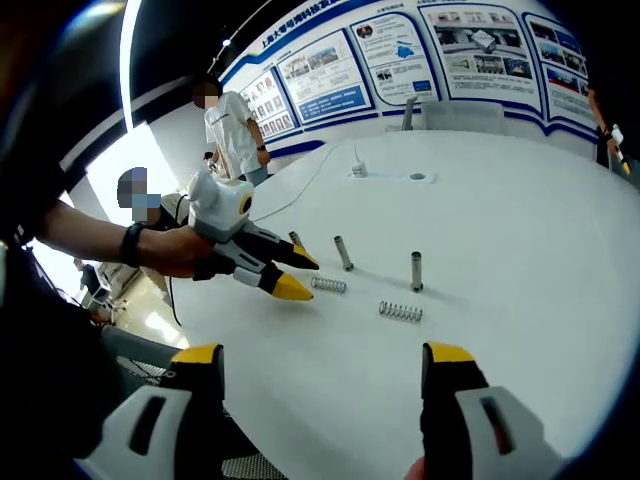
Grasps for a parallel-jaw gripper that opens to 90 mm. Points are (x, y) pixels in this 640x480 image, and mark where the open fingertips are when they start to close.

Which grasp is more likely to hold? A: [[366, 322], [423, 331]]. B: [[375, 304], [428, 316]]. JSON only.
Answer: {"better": "B", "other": "misses"}

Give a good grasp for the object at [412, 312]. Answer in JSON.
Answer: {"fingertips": [[375, 305], [427, 317]]}

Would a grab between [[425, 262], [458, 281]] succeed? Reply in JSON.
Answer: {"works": false, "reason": "slips"}

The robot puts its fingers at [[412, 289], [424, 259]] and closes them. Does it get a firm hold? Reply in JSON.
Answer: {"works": true}

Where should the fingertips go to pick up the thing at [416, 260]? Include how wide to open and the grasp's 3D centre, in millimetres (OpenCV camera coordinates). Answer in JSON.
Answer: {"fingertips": [[400, 265], [435, 282]], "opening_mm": 50, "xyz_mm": [110, 30, 229]}

